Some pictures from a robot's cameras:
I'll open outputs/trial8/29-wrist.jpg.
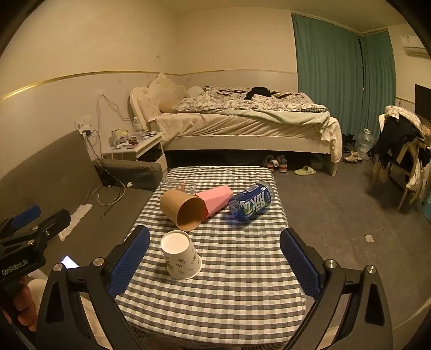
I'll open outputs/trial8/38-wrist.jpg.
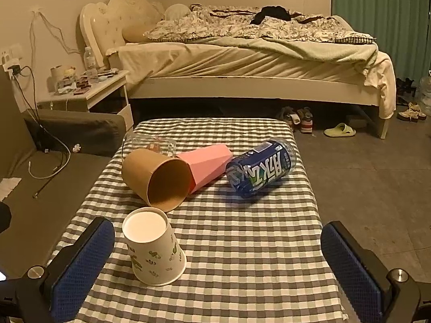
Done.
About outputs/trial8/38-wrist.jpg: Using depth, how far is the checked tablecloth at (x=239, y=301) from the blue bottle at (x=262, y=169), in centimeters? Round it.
20 cm
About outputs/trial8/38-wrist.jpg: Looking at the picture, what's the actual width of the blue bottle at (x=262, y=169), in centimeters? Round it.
6 cm
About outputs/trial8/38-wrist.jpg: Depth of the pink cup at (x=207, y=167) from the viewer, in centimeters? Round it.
40 cm
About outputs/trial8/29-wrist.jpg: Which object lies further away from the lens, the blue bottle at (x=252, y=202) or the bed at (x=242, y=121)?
The bed
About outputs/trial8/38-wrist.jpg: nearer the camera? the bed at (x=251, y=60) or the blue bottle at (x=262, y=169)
The blue bottle
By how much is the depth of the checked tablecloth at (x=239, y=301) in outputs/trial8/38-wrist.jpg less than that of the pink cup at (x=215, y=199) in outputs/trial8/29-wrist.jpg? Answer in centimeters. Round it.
16 cm
